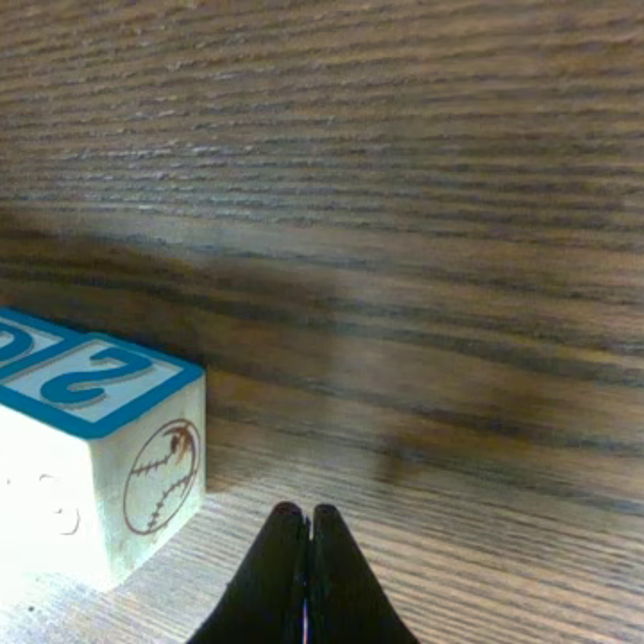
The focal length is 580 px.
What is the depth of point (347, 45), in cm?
8.0
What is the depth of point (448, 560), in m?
0.098
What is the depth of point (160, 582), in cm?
13.8
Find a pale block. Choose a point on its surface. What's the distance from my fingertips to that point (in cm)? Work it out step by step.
Where the fingertips would meet: pixel (301, 533), depth ≈ 9.5 cm
Pale block: pixel (90, 410), depth ≈ 9.4 cm
Forward = object depth - fingertip depth = 9.4 - 9.5 = -0.1 cm
Right of the fingertips ≈ -3.4 cm
Down from the fingertips ≈ -2.0 cm
Total distance = sqrt(forward^2 + right^2 + down^2) = sqrt((-0.1)^2 + (-3.4)^2 + (-2.0)^2) = 3.9 cm
